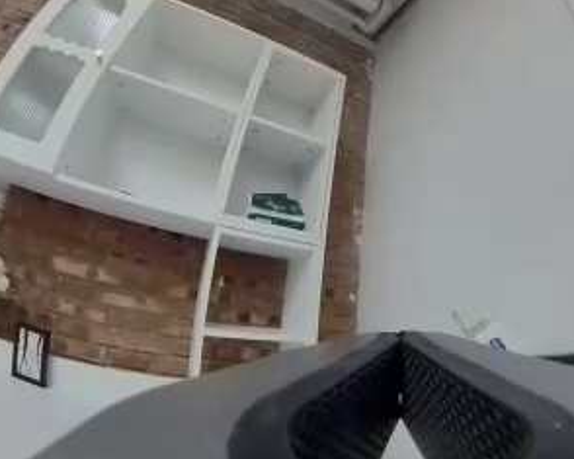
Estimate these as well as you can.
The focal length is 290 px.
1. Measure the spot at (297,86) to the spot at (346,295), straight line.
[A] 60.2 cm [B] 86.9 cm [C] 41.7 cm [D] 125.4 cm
[B]
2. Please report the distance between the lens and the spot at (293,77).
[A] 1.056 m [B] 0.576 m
[A]
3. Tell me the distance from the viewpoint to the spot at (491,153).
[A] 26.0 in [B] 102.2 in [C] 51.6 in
[A]
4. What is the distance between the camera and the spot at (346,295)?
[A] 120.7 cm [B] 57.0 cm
[A]
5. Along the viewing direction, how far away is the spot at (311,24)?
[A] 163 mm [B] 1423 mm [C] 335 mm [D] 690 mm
[B]
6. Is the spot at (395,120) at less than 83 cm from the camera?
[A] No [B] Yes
[A]
